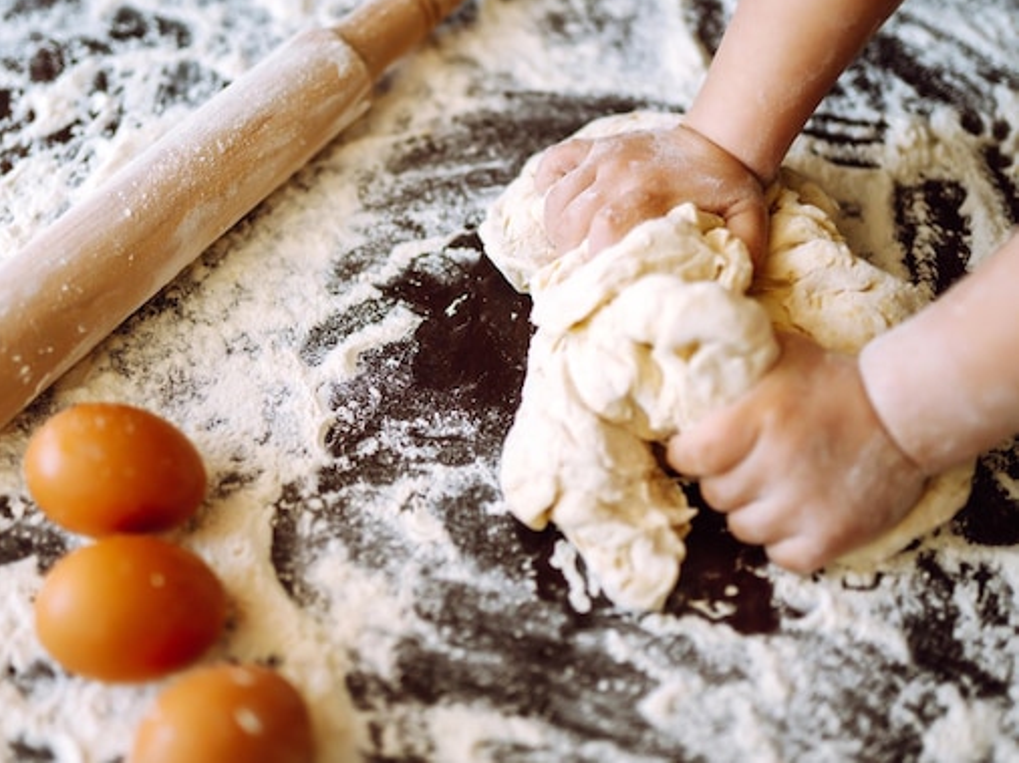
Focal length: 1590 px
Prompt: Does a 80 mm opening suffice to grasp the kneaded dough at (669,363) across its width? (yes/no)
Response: No.

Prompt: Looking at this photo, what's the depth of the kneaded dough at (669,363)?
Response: 491 mm.

